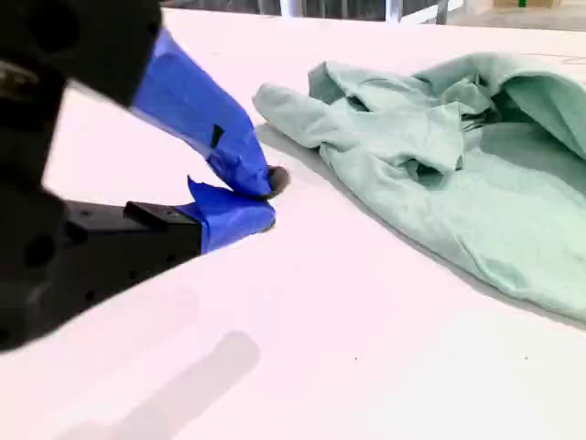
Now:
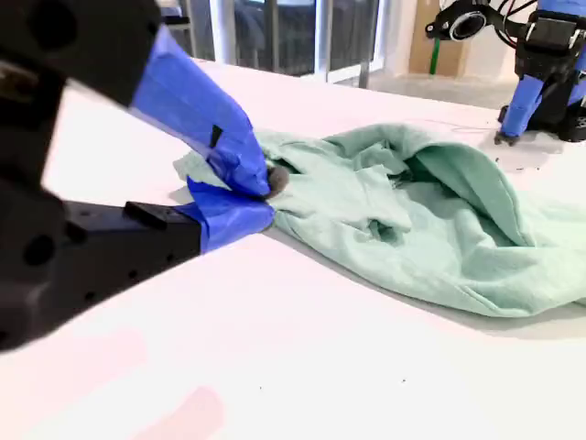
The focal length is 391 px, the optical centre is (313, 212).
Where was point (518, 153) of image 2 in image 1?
out of view
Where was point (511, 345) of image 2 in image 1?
out of view
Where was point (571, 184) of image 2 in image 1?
out of view
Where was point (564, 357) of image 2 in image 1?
out of view
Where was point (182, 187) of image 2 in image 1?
hidden
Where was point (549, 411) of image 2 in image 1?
out of view
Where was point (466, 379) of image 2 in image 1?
out of view
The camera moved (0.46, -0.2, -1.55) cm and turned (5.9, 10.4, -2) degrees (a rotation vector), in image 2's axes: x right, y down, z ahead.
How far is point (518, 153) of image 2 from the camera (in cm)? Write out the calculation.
Match in image 1: out of view, so can't triangulate
Depth by eye ≈ 31.3 cm
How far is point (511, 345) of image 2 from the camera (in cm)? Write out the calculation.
Match in image 1: out of view, so can't triangulate
Depth by eye ≈ 14.2 cm
